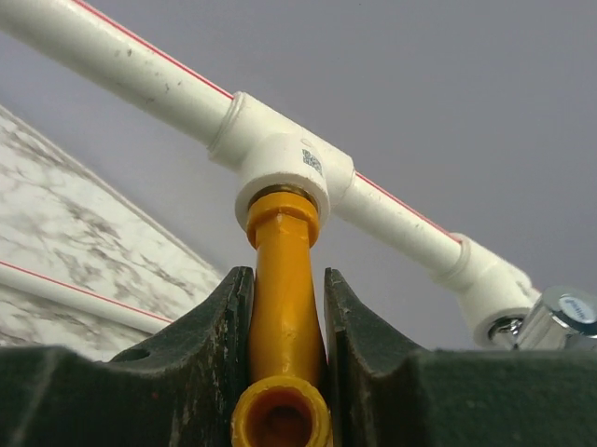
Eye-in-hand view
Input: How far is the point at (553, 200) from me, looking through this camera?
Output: 546 millimeters.
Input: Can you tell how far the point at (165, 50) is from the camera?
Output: 586 millimeters.
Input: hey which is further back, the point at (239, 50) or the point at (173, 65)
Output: The point at (239, 50).
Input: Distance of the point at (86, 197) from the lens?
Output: 646 millimeters.
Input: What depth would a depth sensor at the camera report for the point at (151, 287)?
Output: 591 millimeters.
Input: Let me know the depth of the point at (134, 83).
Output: 159 millimeters.
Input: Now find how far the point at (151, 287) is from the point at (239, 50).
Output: 359 millimeters.
